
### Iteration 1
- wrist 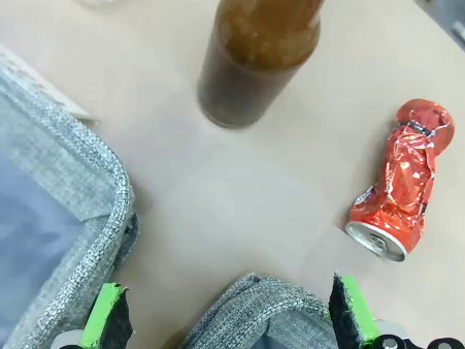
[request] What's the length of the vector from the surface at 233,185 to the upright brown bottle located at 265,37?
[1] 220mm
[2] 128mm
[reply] [2] 128mm
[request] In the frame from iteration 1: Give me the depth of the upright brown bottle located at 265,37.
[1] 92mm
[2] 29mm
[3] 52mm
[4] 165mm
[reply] [4] 165mm
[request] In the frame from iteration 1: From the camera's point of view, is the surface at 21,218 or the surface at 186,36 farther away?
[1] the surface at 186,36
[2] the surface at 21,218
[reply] [1] the surface at 186,36

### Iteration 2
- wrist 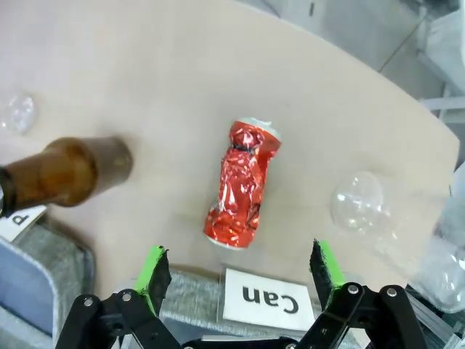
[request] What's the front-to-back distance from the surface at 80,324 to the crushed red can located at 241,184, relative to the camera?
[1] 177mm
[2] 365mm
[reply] [1] 177mm
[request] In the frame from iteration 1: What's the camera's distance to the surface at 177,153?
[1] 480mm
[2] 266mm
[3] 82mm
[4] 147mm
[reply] [2] 266mm

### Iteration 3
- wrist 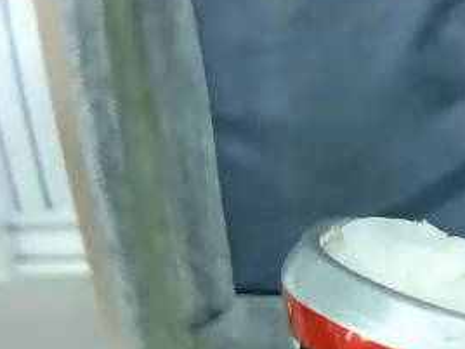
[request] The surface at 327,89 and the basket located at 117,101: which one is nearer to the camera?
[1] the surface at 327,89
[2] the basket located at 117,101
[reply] [2] the basket located at 117,101
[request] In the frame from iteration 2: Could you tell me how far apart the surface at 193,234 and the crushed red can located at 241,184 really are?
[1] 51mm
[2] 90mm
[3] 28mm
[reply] [2] 90mm
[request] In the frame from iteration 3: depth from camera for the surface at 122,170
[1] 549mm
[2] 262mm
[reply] [2] 262mm

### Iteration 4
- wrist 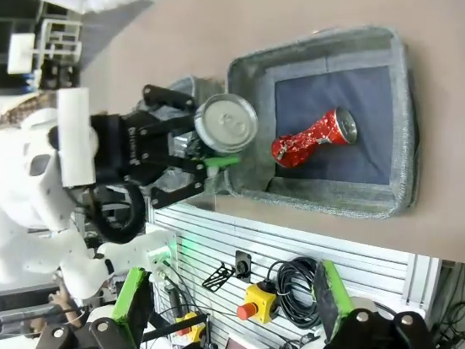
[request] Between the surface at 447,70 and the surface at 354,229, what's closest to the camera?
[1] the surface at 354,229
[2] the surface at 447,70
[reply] [2] the surface at 447,70
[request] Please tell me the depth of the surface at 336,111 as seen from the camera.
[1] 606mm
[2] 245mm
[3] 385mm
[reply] [3] 385mm
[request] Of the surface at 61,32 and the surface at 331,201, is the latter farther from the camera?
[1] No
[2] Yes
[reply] [1] No

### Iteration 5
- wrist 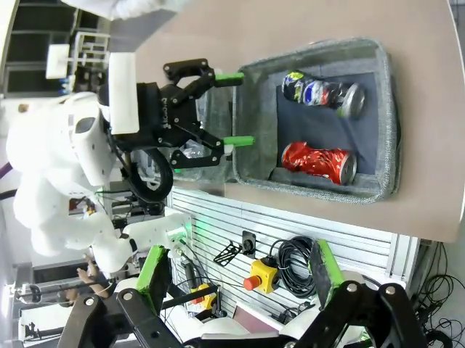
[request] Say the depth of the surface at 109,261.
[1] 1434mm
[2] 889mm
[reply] [2] 889mm
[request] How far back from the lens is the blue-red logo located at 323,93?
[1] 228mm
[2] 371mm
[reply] [2] 371mm
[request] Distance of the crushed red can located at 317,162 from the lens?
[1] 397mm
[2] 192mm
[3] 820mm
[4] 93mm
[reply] [1] 397mm
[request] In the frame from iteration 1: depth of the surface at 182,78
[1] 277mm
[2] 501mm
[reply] [1] 277mm
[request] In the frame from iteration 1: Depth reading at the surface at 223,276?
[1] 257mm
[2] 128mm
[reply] [1] 257mm
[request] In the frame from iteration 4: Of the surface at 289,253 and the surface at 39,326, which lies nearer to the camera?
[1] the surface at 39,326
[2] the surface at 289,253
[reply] [2] the surface at 289,253
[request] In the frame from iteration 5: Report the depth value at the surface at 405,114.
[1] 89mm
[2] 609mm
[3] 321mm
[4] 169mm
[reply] [3] 321mm
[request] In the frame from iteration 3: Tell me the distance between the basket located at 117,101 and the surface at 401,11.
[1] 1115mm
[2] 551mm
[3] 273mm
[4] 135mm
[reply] [4] 135mm
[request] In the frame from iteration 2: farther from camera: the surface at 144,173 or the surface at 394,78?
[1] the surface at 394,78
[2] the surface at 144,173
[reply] [1] the surface at 394,78
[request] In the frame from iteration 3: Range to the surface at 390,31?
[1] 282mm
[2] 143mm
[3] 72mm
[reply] [1] 282mm
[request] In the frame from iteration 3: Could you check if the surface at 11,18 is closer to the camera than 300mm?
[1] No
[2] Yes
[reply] [1] No
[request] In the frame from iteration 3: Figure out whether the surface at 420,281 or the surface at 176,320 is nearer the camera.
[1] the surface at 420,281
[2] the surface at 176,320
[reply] [1] the surface at 420,281
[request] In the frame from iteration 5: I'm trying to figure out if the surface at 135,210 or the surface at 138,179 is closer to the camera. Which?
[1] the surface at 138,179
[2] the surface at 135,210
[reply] [1] the surface at 138,179
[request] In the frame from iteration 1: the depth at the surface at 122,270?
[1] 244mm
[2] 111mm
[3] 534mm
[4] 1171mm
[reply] [1] 244mm
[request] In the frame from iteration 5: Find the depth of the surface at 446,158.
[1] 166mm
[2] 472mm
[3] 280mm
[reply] [3] 280mm
